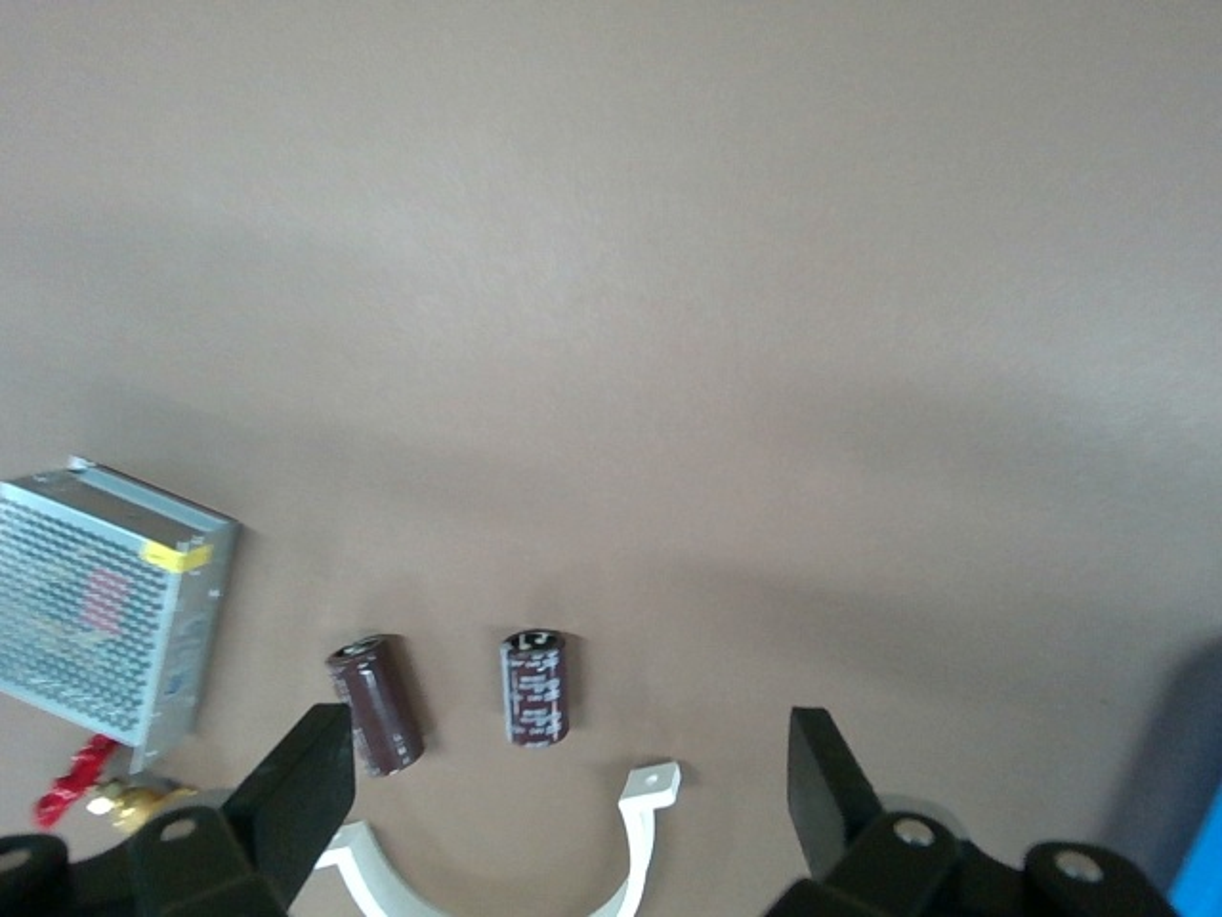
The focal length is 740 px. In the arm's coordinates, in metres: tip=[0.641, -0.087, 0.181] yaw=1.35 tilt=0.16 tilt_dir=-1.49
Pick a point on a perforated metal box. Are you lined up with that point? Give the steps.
Perforated metal box: at (111, 564)
Spot straight below the gripper: (654, 547)
Error right in the image ≈ -0.255 m
Error up in the image ≈ -0.004 m
Image right, in the arm's axes = (cos(yaw), sin(yaw)) = (cos(1.35), sin(1.35)) = (0.219, 0.976)
Image up, in the arm's axes = (-sin(yaw), cos(yaw)) = (-0.976, 0.219)
Move = error right × image right + error up × image up = -0.255 × (0.219, 0.976) + (-0.004) × (-0.976, 0.219) = (-0.052, -0.250) m
Target = tip + move = (0.641, -0.087) + (-0.052, -0.250) = (0.589, -0.337) m
Length of the move = √((-0.052)² + (-0.250)²) = 0.255 m
Lined up (within 0.02 m)? 0.255 ≥ 0.02, so no
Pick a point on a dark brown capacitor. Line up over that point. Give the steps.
Dark brown capacitor: at (367, 677)
Spot straight below the gripper: (654, 547)
Error right in the image ≈ -0.138 m
Error up in the image ≈ -0.062 m
Image right, in the arm's axes = (cos(yaw), sin(yaw)) = (cos(1.35), sin(1.35)) = (0.219, 0.976)
Image up, in the arm's axes = (-sin(yaw), cos(yaw)) = (-0.976, 0.219)
Move = error right × image right + error up × image up = -0.138 × (0.219, 0.976) + (-0.062) × (-0.976, 0.219) = (0.030, -0.148) m
Target = tip + move = (0.641, -0.087) + (0.030, -0.148) = (0.671, -0.235) m
Length of the move = √(0.030² + (-0.148)²) = 0.151 m
Lined up to begin with (within 0.02 m)? 0.151 ≥ 0.02, so no
